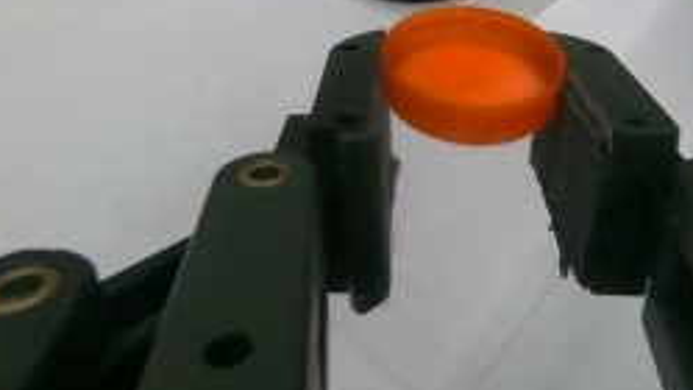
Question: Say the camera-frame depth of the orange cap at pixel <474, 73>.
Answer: 10.5 centimeters

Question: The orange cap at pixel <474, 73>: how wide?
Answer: 3.0 centimeters

